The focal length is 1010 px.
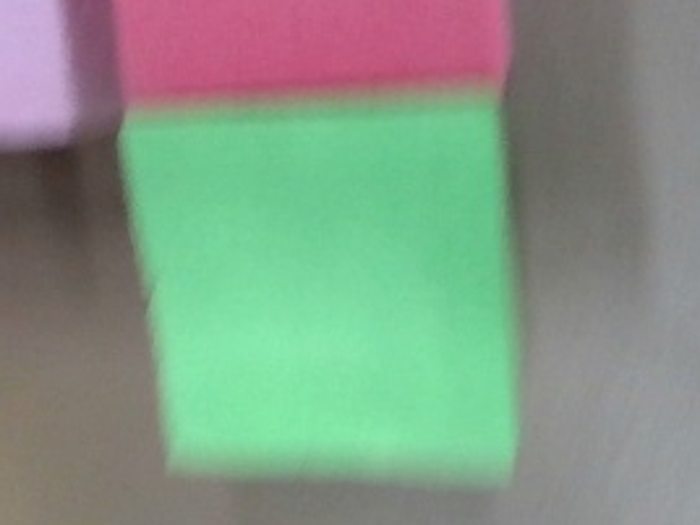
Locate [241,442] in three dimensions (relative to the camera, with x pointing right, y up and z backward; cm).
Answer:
(-1.8, -3.0, -17.1)

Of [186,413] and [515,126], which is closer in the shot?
[186,413]

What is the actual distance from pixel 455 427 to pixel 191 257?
0.05m

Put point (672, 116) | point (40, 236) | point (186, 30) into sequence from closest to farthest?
point (186, 30)
point (672, 116)
point (40, 236)

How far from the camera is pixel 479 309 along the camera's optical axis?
15.7cm

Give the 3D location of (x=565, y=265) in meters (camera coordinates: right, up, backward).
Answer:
(0.046, 0.000, -0.213)

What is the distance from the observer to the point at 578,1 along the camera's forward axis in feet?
0.65

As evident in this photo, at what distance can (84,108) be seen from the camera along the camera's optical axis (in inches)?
6.33

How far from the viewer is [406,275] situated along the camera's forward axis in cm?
15.7

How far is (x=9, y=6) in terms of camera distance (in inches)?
6.08

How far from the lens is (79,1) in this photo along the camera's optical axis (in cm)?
15.9

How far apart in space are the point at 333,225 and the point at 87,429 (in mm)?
111

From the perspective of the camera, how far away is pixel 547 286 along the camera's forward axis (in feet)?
0.70

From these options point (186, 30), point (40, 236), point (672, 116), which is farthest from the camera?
point (40, 236)

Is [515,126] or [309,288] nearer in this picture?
[309,288]

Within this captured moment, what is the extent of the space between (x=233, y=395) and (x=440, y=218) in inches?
1.81

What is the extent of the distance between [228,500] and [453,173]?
0.12m

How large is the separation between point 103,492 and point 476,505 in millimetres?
88

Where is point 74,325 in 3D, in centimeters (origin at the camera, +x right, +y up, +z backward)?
(-6.3, -1.4, -23.4)

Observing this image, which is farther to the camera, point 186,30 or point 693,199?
point 693,199

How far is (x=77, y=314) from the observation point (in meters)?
0.23

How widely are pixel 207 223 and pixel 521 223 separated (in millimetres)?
78

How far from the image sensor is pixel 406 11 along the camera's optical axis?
0.15 metres
